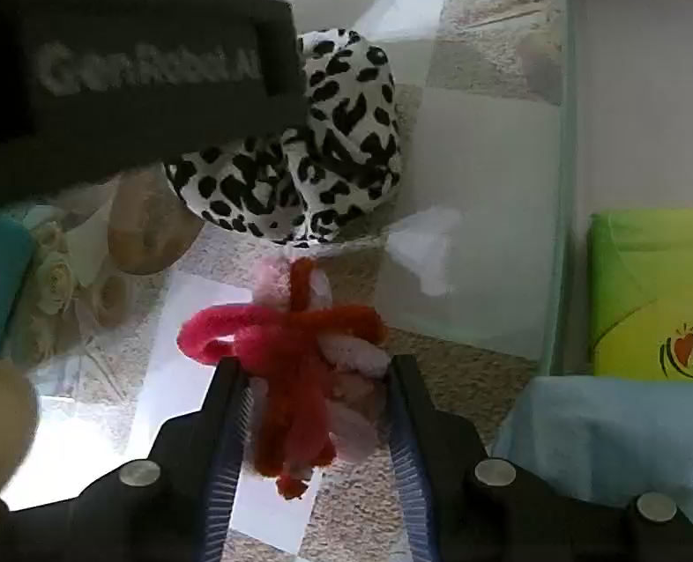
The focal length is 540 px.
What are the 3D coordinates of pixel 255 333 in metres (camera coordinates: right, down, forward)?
(-0.020, 0.012, 0.117)

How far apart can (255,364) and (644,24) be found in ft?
0.451

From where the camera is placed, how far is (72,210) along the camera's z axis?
0.586 feet

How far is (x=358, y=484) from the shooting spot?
0.133 metres

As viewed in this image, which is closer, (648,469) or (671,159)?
(648,469)

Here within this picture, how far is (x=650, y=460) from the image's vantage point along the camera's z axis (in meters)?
0.075

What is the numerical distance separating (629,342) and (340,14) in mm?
129

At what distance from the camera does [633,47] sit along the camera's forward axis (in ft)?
0.406

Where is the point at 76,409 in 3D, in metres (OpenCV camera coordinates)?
(-0.090, 0.045, 0.164)

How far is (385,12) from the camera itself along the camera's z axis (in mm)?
153

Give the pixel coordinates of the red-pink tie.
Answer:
(304, 365)

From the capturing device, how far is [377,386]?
11.8 cm

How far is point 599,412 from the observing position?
0.083 meters

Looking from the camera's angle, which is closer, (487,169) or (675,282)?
(675,282)

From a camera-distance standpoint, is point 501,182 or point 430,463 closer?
point 430,463

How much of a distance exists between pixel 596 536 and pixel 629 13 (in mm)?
133

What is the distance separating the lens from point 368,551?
5.06 inches

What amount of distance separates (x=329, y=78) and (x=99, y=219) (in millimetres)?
100
